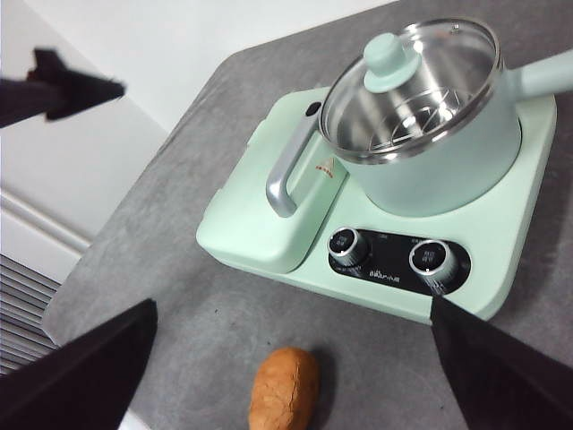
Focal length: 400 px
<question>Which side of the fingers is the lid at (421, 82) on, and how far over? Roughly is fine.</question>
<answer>right: 0.11m</answer>
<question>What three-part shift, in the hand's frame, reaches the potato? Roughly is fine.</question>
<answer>left: 0.01m / down: 0.20m / forward: 0.18m</answer>
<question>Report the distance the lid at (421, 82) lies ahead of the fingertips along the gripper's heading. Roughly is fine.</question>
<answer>0.25m</answer>
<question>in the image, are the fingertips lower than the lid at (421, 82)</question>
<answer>yes</answer>
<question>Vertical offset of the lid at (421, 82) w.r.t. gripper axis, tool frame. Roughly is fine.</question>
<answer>up: 0.05m</answer>
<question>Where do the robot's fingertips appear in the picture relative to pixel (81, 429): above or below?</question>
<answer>above</answer>
